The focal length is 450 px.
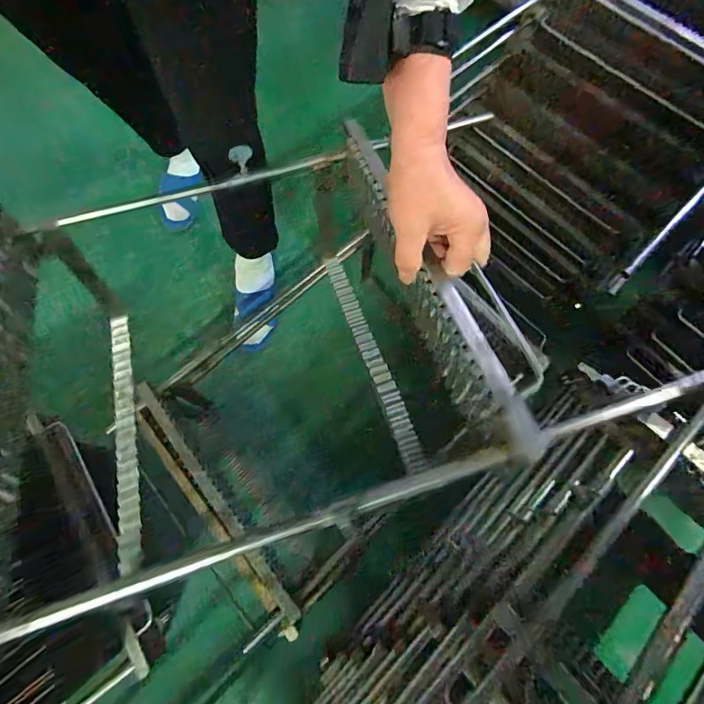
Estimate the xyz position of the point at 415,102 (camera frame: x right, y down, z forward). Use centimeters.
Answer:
(5.2, -20.4, 34.2)

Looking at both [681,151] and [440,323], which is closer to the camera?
[440,323]

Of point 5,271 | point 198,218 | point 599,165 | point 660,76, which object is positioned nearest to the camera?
point 5,271

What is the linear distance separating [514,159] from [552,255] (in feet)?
0.65

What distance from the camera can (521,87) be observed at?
2.545ft

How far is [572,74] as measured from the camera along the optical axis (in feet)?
2.38

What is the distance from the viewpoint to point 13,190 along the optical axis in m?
0.47

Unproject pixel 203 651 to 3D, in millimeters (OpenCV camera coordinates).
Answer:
(-277, 543, 915)

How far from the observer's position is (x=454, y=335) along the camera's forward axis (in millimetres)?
382

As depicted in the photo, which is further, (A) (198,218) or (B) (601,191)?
(A) (198,218)

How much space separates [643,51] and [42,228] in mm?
882

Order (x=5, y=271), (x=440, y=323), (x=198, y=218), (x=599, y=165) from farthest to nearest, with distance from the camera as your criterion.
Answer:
(x=198, y=218) → (x=599, y=165) → (x=5, y=271) → (x=440, y=323)

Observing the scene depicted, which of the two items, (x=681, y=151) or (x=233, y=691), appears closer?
(x=681, y=151)

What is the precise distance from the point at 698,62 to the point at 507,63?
28.9cm

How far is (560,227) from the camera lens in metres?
0.80

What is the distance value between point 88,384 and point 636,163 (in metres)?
1.00

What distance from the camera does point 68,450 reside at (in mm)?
715

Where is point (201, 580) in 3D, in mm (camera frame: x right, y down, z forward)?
(-298, 440, 951)

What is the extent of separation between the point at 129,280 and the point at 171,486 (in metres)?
0.55

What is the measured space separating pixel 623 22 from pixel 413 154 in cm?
57.8

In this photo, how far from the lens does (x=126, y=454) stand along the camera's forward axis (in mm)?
565

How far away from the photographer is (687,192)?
0.65 m

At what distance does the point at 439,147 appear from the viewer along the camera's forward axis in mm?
356
